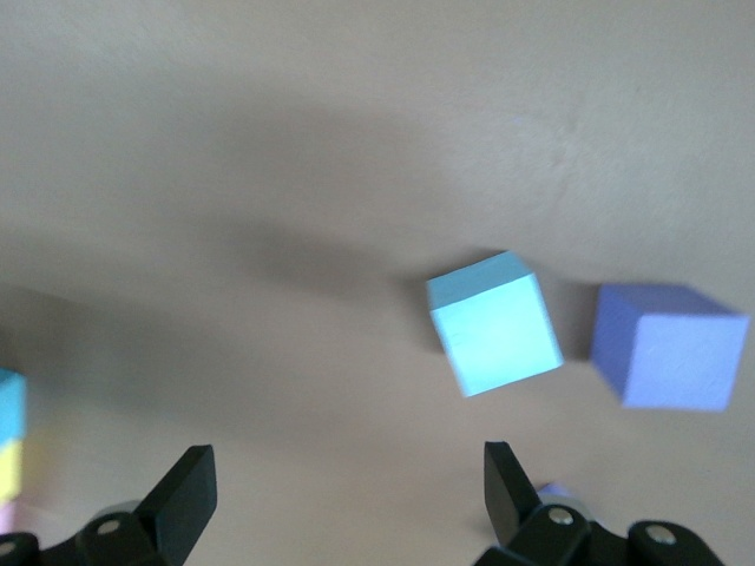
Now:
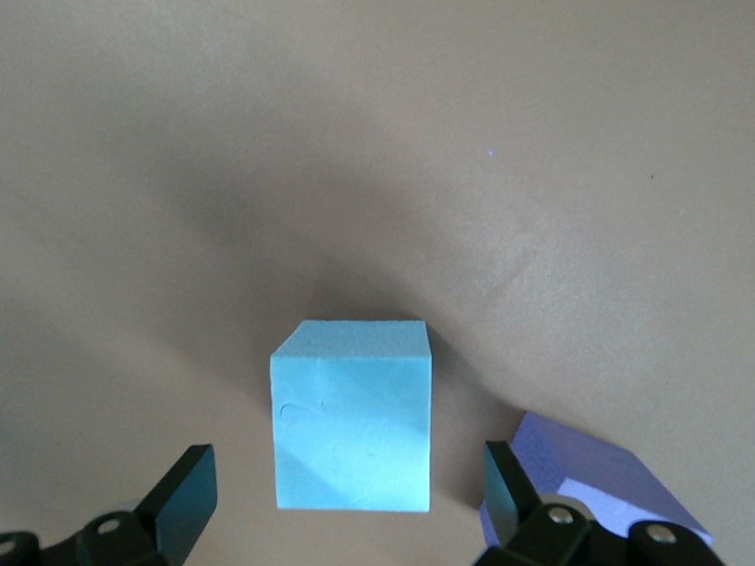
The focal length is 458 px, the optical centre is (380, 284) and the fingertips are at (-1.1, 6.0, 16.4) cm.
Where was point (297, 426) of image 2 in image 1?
[465, 345]
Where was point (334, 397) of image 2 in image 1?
[481, 320]
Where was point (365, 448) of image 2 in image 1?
[508, 344]
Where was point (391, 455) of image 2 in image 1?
[524, 343]
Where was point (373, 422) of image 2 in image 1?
[509, 326]
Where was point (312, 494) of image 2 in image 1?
[487, 382]
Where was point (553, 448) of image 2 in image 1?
[626, 302]
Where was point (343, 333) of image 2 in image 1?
[464, 279]
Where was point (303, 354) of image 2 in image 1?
[451, 301]
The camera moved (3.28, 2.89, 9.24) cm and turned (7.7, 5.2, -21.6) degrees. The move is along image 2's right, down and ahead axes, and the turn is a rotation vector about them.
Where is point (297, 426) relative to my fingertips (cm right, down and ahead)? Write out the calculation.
Same point in image 1: (465, 345)
Lens distortion: small
Corrected for the turn = (465, 345) rotated by (-7.7, -5.2, 21.6) degrees = (385, 427)
Disparity in x = 385 - 297 = 88 px
Pixels from centre = 385 - 380 = 5 px
Depth = (focal length × move right - pixels from centre × move ahead) / disparity = (458 × 3.28 - 5 × 9.24) / 88 = (1502.24 - 46.2) / 88 = 1456.04 / 88 = 16.5 cm
Right of the camera = (x - centre x) × depth / focal length = (297 - 380) × 16.5 / 458 = -3.0 cm
Down from the camera = (y - centre y) × depth / focal length = (426 - 284) × 16.5 / 458 = 5.1 cm
From the fingertips = (right, down, depth) - fingertips = (-3.0, 5.1, 16.5) - (-1.1, 6.0, 16.4) = (-1.9, -0.9, 0.1) cm
Between the fingers? yes
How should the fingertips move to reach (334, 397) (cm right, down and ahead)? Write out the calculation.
Same point in image 1: (481, 320)
Lens distortion: small
Corrected for the turn = (481, 320) rotated by (-7.7, -5.2, 21.6) degrees = (409, 408)
Disparity in x = 409 - 334 = 75 px
Pixels from centre = 409 - 380 = 29 px
Depth = (focal length × move right - pixels from centre × move ahead) / disparity = (458 × 3.28 - 29 × 9.24) / 75 = (1502.24 - 267.96) / 75 = 1234.28 / 75 = 16.5 cm
Right of the camera = (x - centre x) × depth / focal length = (334 - 380) × 16.5 / 458 = -1.7 cm
Down from the camera = (y - centre y) × depth / focal length = (397 - 284) × 16.5 / 458 = 4.1 cm
From the fingertips = (right, down, depth) - fingertips = (-1.7, 4.1, 16.5) - (-1.1, 6.0, 16.4) = (-0.6, -1.9, 0.1) cm
Between the fingers? no
